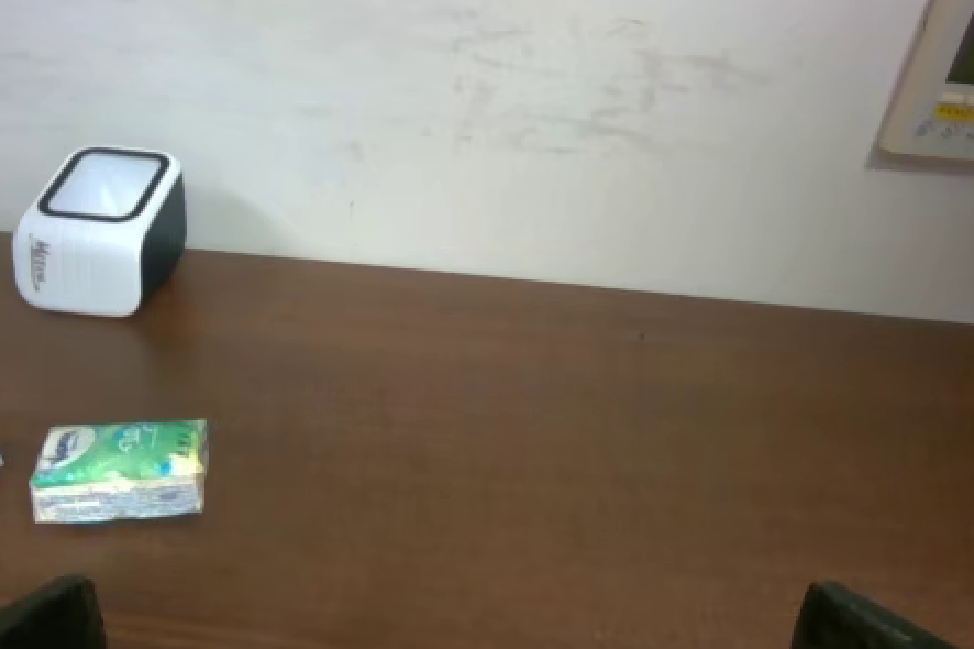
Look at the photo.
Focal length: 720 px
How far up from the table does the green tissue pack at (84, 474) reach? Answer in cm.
3.2 cm

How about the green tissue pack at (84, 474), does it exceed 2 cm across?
yes

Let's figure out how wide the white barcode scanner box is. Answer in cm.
12.1 cm

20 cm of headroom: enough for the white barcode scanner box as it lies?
yes

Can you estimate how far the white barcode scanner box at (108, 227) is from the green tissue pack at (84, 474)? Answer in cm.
22.9 cm

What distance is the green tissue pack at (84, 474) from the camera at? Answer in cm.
32.1 cm

